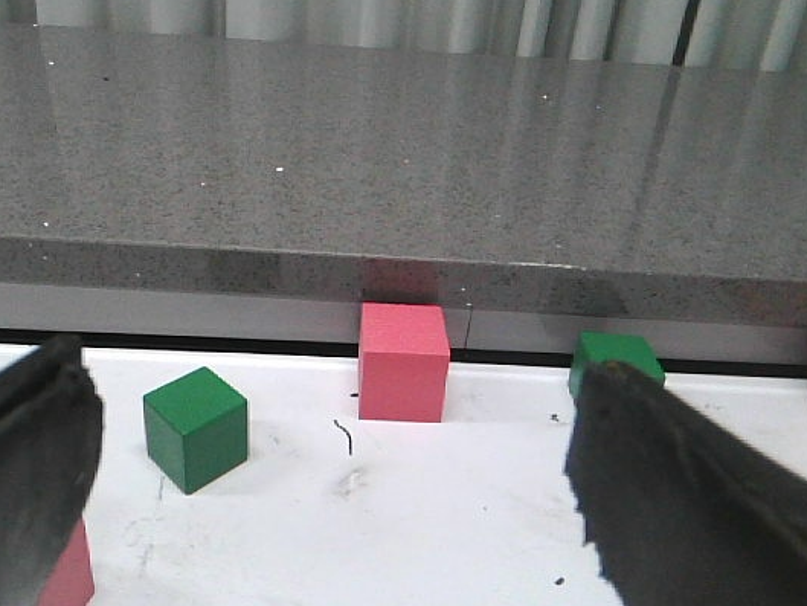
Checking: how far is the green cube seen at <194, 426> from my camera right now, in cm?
44.7 cm from the camera.

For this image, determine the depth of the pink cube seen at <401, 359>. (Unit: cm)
50.7 cm, roughly.

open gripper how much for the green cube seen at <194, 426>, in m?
0.072 m, roughly.

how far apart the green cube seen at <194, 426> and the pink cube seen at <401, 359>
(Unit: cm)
About 14.4 cm.

